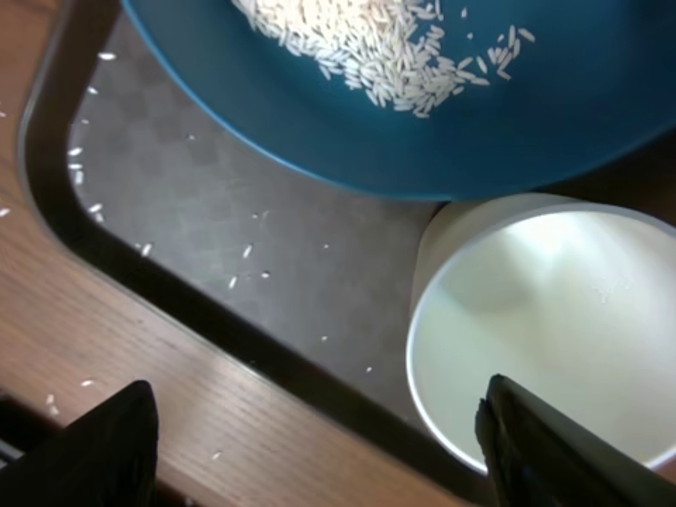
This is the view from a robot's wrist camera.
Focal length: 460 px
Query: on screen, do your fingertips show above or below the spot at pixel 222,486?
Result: above
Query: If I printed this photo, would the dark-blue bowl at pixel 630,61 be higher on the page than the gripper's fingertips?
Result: yes
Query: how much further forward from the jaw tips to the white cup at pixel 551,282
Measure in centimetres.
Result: 9.2 centimeters
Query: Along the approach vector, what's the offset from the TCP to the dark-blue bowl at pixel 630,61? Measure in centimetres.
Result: 8.2 centimeters
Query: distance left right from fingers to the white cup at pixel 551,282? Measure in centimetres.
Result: 9.7 centimeters right
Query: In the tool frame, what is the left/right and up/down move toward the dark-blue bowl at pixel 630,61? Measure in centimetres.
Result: 9.9 centimeters right and 6.6 centimeters up
